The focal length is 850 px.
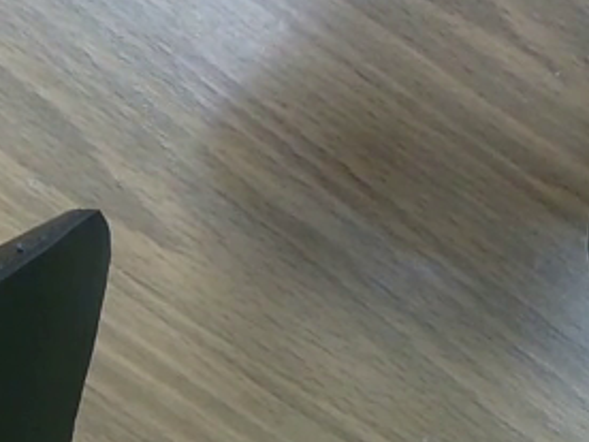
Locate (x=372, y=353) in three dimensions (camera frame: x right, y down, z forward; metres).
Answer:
(0.017, 0.028, 0.183)

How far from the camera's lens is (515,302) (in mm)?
168

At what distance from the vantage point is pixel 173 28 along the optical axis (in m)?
0.167

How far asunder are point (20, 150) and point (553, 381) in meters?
0.124

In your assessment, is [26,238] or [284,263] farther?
[284,263]

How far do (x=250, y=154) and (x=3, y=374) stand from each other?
7.2cm

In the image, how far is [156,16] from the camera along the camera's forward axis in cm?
16.6

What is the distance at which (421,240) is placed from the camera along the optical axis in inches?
6.65

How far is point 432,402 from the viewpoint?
184 mm

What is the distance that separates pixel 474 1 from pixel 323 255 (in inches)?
2.42

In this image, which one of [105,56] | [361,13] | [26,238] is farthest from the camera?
[105,56]

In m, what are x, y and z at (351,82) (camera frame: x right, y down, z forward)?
(0.011, -0.027, 0.160)

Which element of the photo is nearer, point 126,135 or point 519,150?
point 519,150

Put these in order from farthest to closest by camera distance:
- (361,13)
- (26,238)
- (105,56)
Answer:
(105,56)
(361,13)
(26,238)

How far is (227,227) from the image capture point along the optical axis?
0.595 ft

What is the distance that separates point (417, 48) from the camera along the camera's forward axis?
0.153 metres

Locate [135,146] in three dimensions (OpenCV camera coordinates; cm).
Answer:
(-3.3, -1.6, 18.0)

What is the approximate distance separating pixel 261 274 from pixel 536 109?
0.068 meters

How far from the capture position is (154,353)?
0.201 m

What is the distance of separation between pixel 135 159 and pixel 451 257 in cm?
6.9

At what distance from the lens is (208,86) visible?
16.9 cm

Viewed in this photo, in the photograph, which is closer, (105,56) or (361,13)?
(361,13)

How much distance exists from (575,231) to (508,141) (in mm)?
22
